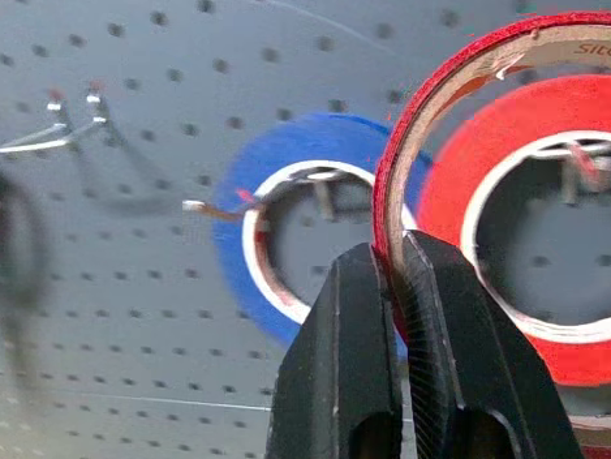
<question>Estimate how far from the lens point (224, 363) is.
A: 59.7cm B: 28.7cm C: 41.4cm</question>
<answer>B</answer>
<question>Does the camera see the wider red roll @ (585, 224) from a shorter distance than the tape @ (517, 41)?
A: No B: Yes</question>
<answer>A</answer>
<question>point (412, 16) or point (154, 89) nearer to camera
A: point (154, 89) B: point (412, 16)</question>
<answer>B</answer>
<question>Which is the far one, point (493, 162) or point (390, 387)?
A: point (493, 162) B: point (390, 387)</question>
<answer>A</answer>
